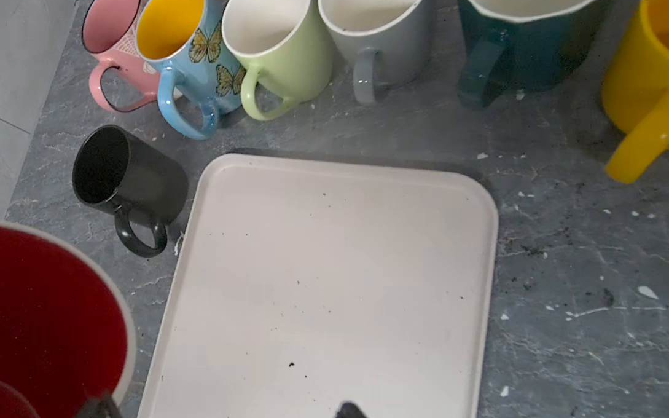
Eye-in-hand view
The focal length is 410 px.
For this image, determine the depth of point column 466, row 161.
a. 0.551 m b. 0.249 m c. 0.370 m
c.
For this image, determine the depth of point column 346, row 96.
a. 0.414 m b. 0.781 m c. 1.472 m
a.
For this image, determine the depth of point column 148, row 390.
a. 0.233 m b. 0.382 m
b.
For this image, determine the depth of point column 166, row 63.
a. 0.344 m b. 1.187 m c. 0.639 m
a.
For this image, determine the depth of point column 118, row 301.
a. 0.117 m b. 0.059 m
a.
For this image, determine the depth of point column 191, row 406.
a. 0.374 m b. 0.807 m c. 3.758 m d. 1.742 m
a.
